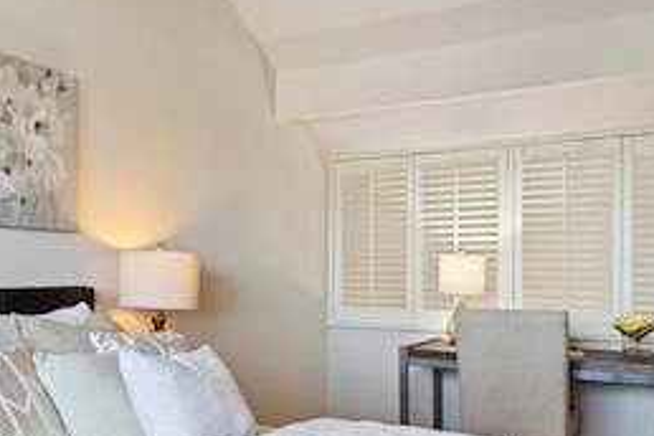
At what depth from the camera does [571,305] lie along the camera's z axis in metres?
4.59

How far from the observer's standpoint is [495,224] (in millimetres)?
4788

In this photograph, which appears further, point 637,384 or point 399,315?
point 399,315

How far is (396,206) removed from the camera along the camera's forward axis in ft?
16.5

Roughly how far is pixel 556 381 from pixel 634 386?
0.72 metres

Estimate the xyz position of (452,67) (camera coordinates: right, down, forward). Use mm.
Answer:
(609, -759, 4299)

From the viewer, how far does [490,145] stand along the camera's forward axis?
4793mm

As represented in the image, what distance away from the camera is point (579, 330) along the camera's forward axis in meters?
4.57

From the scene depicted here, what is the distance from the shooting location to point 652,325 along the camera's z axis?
4.24m

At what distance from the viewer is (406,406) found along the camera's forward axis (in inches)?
173

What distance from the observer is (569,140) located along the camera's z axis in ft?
15.2

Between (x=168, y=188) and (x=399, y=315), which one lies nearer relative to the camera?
(x=168, y=188)

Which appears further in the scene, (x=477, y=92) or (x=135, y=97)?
(x=477, y=92)

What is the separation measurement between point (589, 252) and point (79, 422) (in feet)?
10.8

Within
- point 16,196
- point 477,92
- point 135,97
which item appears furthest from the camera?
point 477,92

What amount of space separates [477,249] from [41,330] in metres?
2.97

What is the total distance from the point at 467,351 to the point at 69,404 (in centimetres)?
231

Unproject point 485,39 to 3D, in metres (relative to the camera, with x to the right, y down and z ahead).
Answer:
(0.75, -0.88, 4.22)

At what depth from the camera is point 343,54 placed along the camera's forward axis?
14.8 feet

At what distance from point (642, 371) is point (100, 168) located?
261 centimetres

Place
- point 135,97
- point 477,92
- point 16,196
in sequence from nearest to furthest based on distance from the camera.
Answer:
point 16,196, point 135,97, point 477,92

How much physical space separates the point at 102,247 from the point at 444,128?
2.21 metres

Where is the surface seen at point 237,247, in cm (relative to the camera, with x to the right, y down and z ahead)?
(-49, 16, 426)
